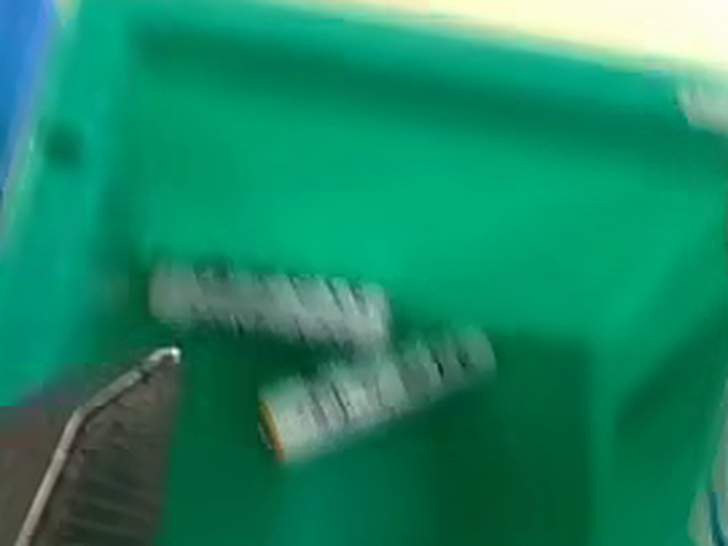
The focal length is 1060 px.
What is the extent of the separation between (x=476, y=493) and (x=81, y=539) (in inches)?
5.50

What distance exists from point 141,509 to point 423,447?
0.408 feet

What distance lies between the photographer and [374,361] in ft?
0.679

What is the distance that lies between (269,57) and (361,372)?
2.81 inches

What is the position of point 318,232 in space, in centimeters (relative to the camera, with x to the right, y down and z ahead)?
(-0.8, -0.7, 19.5)

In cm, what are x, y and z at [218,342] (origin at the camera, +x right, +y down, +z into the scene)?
(-2.8, 1.3, 20.2)

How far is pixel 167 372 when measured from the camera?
91 millimetres

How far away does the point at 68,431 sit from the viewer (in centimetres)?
7.2

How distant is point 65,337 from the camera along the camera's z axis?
0.134 meters

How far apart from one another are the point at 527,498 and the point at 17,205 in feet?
0.369

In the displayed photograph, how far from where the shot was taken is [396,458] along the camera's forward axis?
200 millimetres

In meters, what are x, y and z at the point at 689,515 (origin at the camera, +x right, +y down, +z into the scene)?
(0.051, 0.038, 0.168)

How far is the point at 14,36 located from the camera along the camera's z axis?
6.27 inches

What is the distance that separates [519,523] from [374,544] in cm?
2.8

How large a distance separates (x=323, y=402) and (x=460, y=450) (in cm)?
2.8

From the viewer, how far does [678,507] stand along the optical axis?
17.2cm

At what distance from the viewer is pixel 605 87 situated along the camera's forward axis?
0.156 meters

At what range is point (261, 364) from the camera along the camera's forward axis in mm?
202
